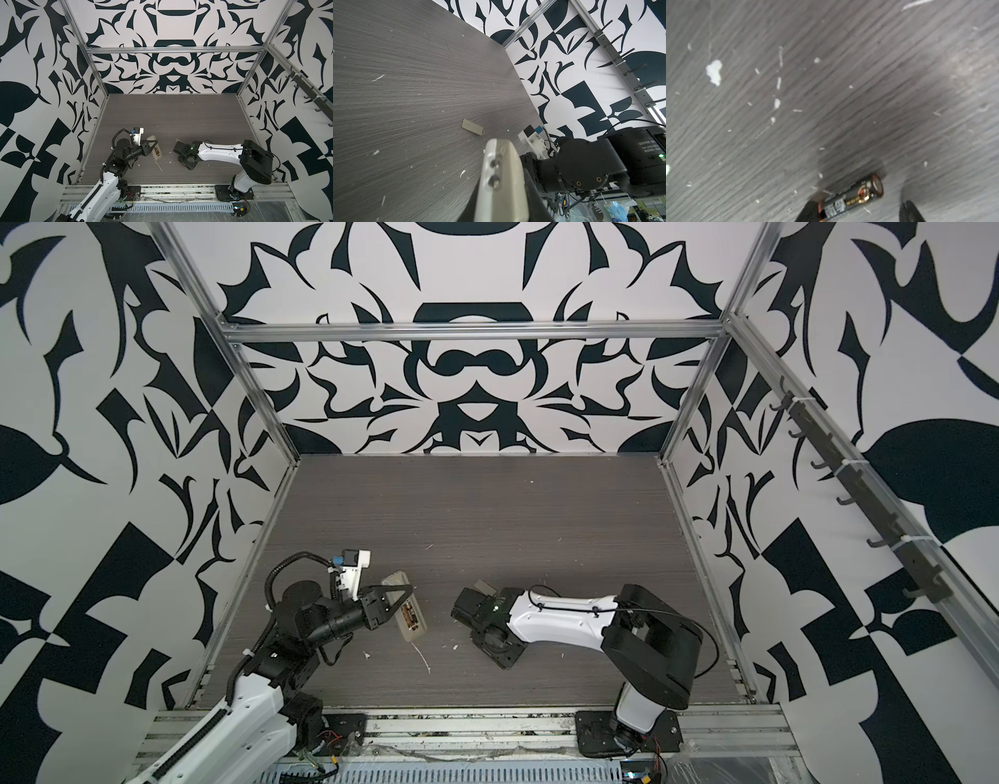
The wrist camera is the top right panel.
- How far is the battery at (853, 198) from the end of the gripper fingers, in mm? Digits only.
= 6
